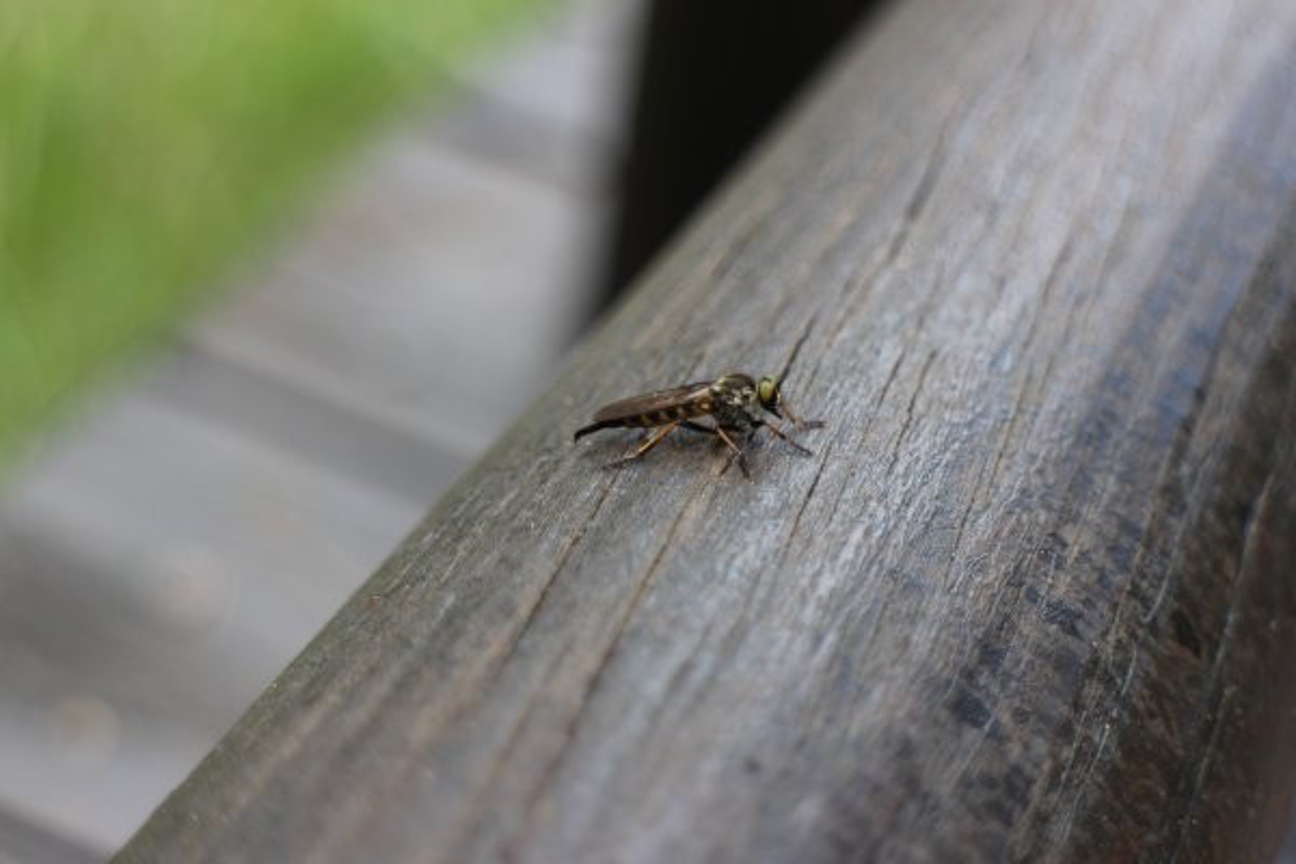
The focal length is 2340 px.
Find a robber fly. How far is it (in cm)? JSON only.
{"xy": [698, 402], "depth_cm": 17.5}
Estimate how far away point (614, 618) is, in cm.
13.9
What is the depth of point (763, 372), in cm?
17.0
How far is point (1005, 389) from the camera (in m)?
0.163
